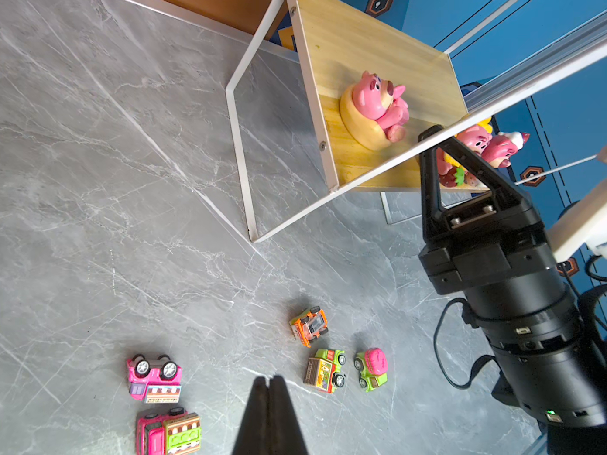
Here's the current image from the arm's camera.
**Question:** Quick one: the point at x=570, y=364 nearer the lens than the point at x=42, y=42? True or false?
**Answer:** true

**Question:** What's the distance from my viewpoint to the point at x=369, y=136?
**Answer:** 10.2 inches

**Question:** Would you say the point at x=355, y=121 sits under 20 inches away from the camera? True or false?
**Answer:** true

